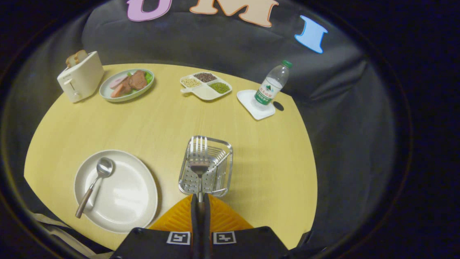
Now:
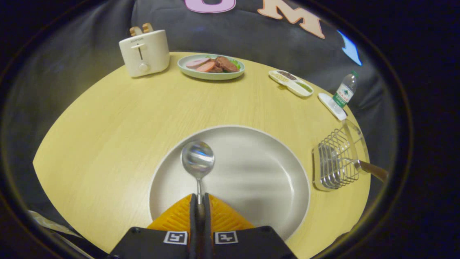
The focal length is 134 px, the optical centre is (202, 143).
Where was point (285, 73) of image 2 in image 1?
[205, 74]
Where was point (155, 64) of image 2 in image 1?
[84, 92]
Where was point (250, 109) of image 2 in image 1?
[139, 128]
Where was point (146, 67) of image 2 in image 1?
[78, 96]
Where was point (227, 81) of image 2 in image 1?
[133, 99]
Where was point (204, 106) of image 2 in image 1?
[108, 129]
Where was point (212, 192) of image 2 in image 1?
[105, 190]
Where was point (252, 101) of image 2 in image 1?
[144, 118]
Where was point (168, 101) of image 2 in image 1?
[89, 127]
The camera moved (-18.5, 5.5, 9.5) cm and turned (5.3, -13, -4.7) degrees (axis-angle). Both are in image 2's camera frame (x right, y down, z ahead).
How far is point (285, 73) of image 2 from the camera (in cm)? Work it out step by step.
In image 1: (205, 74)
Lens distortion: too large to triangulate
Estimated depth ≈ 37.6 cm
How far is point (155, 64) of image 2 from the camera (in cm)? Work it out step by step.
In image 1: (84, 92)
Lens distortion: too large to triangulate
Estimated depth ≈ 31.3 cm
